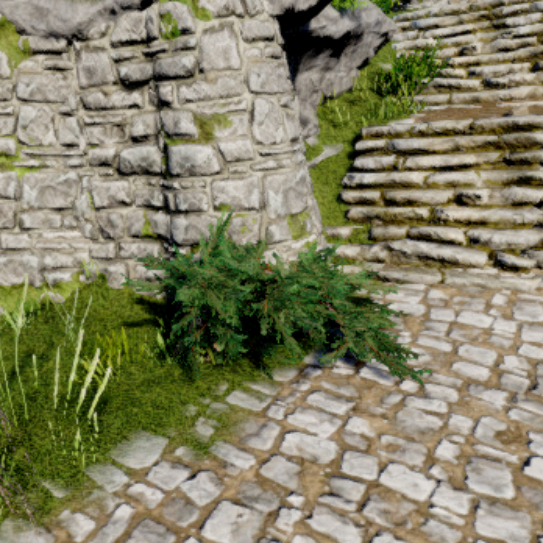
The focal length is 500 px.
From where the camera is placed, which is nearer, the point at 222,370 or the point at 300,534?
the point at 300,534

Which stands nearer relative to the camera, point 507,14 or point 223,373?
point 223,373

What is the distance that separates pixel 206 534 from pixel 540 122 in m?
7.42

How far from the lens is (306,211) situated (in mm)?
6126

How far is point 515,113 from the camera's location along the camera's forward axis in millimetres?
8588

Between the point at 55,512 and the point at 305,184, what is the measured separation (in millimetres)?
4403

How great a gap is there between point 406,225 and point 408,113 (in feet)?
9.48

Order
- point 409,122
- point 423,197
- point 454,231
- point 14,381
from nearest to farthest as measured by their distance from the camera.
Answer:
1. point 14,381
2. point 454,231
3. point 423,197
4. point 409,122

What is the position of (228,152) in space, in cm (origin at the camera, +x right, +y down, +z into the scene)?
(-50, -125, 560)

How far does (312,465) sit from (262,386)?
1101 mm

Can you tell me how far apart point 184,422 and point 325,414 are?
1.18 m

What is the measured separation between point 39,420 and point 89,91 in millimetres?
4091

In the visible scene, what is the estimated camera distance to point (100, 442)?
368 centimetres

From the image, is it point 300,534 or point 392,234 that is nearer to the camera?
point 300,534

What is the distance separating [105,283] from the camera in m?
6.45

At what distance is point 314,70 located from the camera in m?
9.29

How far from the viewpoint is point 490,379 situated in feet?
15.7

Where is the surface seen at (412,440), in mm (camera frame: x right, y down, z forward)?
(1077, 1331, 3908)

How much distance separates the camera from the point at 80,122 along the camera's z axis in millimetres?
6271

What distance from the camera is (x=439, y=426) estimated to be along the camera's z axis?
4.09 metres

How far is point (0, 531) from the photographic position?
2810 mm

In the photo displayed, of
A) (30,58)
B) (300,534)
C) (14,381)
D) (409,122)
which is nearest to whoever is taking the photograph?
(300,534)

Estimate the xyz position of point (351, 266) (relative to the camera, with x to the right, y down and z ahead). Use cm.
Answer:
(104, -3, 700)
